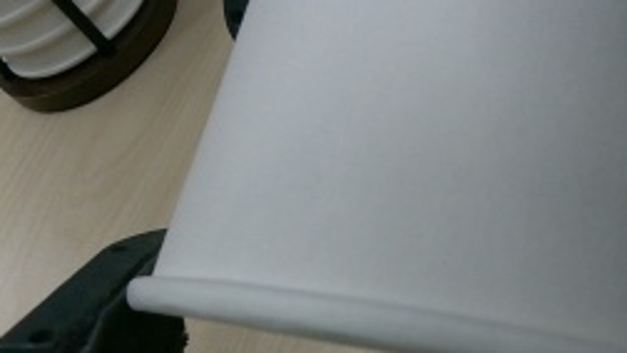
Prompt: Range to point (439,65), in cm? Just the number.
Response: 6.3

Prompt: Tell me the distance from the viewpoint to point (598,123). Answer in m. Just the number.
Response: 0.061

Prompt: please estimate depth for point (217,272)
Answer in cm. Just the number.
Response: 6.5

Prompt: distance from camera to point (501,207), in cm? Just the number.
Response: 5.7

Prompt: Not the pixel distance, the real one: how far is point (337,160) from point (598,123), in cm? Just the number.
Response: 3.1

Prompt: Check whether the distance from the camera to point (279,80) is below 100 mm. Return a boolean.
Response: True

